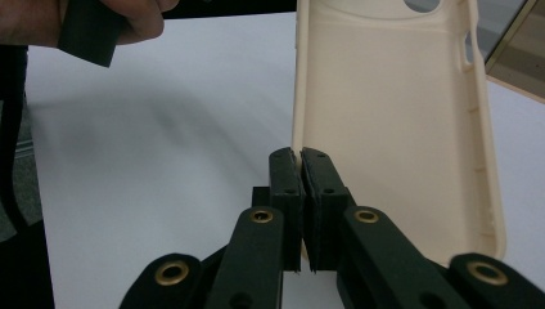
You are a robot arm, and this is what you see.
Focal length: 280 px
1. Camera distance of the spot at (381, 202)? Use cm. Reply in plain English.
The distance between the lens and the spot at (381, 202) is 10.7 cm.
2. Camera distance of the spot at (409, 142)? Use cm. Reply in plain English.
The distance between the lens and the spot at (409, 142) is 12.5 cm.
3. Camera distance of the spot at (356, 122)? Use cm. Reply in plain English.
The distance between the lens and the spot at (356, 122) is 12.9 cm.
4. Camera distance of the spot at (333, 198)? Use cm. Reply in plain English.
The distance between the lens and the spot at (333, 198) is 7.0 cm.
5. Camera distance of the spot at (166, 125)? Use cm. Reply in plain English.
The distance between the lens and the spot at (166, 125) is 22.5 cm.
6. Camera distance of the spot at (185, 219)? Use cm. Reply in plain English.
The distance between the lens and the spot at (185, 219) is 16.2 cm.
